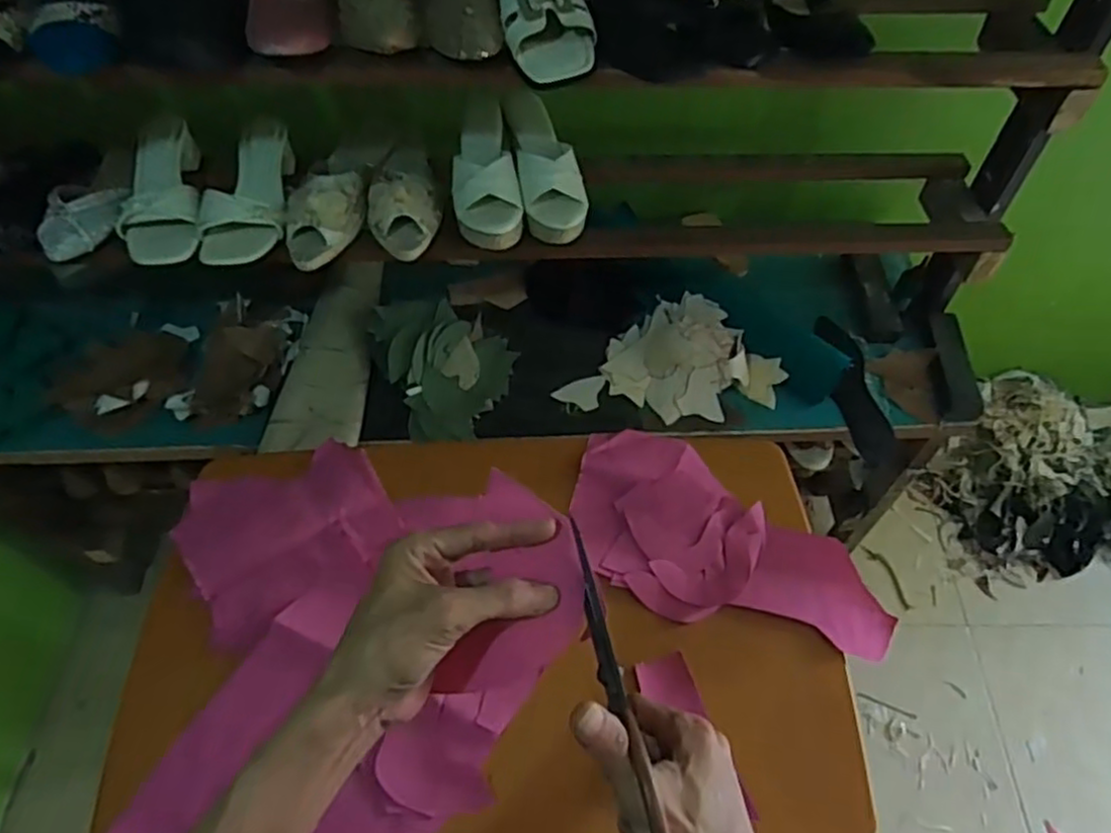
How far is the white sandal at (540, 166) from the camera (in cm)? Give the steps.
Endpoints: (530, 90), (563, 244)
True size ≈ 20.3 cm
Size in pixels = √((563 - 530)² + (244 - 90)²) = 157 px
Focal length ≈ 720 px
Distance from the camera = focal length × true size / size in pixels = 720 × 20.3 / 157 = 93.1 cm
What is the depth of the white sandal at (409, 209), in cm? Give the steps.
Endpoints: (392, 150), (416, 259)
True size ≈ 14.4 cm
Size in pixels = √((416 - 392)² + (259 - 150)²) = 112 px
Distance from the camera = focal length × true size / size in pixels = 720 × 14.4 / 112 = 92.6 cm
